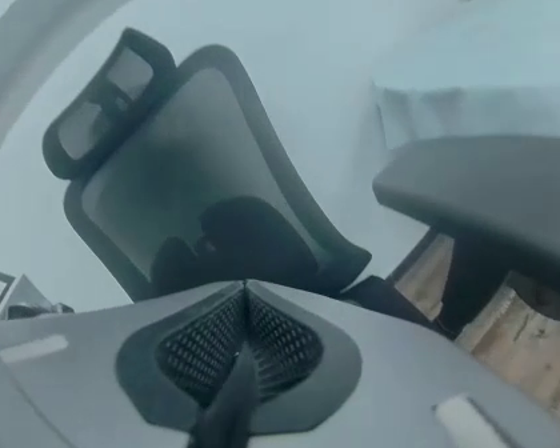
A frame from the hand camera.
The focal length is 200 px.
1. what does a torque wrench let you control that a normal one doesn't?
How tightly a fastener is turned
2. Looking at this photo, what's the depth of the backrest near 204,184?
~14.3 inches
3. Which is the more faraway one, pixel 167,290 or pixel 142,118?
pixel 167,290
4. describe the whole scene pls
A dark mesh office chair with a headrest appears tilted in front of a pale wall. A smooth dark grey shape and some light brown, wood-like surfaces are on the right, with pale blue-green fabric above them. The grey gripper body, with a dark textured part in the middle, fills the bottom of the frame.
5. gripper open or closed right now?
It looks closed, with the two dark textured pads meeting at the tip.
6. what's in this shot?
A dark mesh office chair with a headrest, seen at a tilt against a pale wall, with part of a grey gripper in the foreground.
